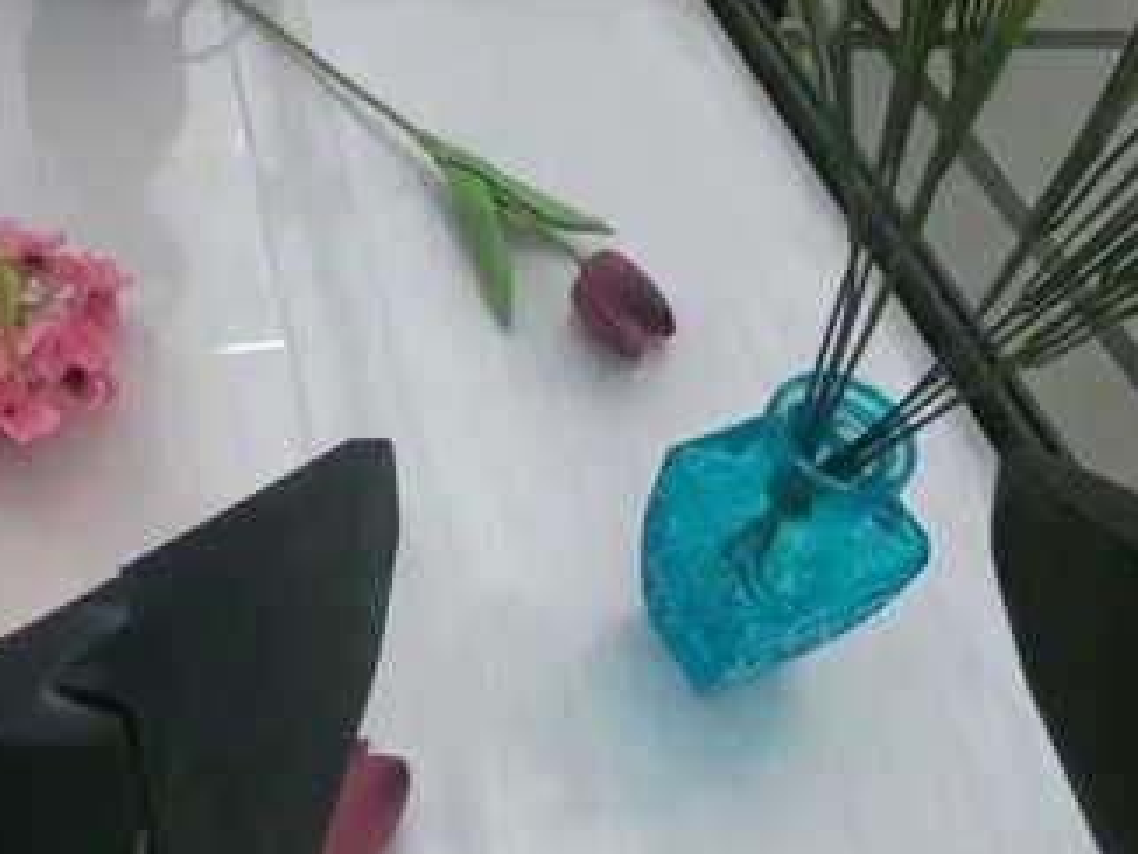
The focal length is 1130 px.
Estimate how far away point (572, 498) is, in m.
0.444
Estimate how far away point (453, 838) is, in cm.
34.9
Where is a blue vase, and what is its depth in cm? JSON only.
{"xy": [782, 547], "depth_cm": 34.5}
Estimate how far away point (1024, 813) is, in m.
0.395
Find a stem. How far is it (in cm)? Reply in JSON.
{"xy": [348, 85], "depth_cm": 58.5}
